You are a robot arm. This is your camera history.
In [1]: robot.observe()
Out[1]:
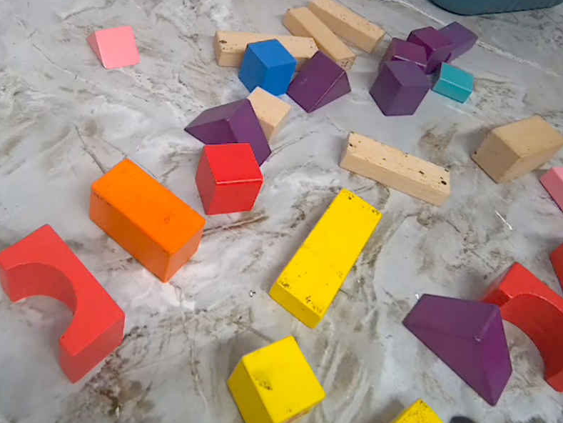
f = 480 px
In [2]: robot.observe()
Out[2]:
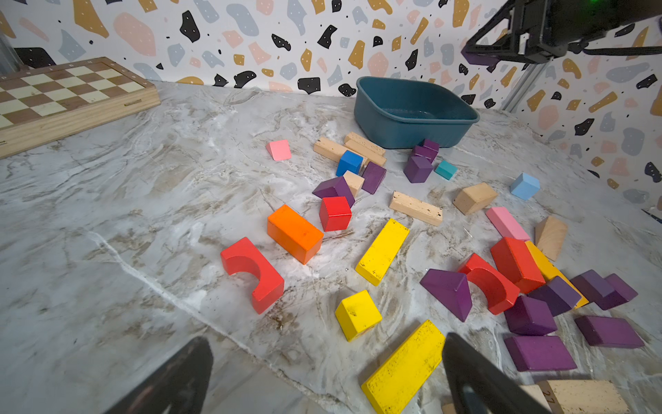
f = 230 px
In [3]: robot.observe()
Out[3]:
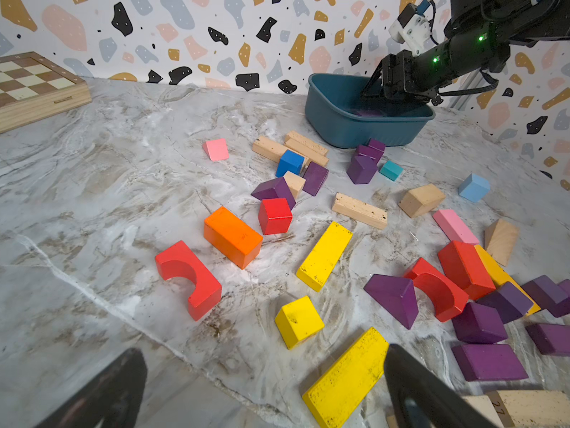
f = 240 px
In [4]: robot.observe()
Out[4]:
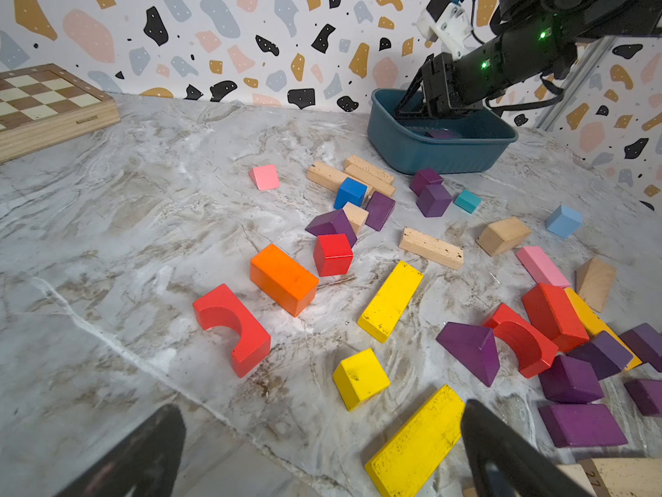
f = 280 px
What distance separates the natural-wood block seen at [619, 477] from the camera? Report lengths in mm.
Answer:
205 millimetres
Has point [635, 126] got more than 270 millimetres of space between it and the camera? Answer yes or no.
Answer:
Yes
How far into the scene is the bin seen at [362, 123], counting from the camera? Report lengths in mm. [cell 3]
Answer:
422 millimetres
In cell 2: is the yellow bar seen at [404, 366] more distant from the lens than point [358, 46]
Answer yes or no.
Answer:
No
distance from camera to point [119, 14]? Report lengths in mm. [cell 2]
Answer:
389 millimetres
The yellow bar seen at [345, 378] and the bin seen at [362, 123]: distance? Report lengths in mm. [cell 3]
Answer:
361 millimetres
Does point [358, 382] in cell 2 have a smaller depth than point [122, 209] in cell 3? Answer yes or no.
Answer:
Yes
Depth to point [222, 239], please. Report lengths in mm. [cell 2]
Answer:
246 millimetres
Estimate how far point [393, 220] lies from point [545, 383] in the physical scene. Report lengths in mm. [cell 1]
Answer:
112 millimetres
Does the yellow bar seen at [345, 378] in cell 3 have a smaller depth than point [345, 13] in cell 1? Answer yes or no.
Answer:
Yes
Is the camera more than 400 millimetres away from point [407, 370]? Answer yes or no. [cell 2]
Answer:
No
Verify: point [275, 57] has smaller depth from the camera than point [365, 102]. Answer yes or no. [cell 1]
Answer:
Yes
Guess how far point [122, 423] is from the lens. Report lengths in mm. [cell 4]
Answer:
168 millimetres
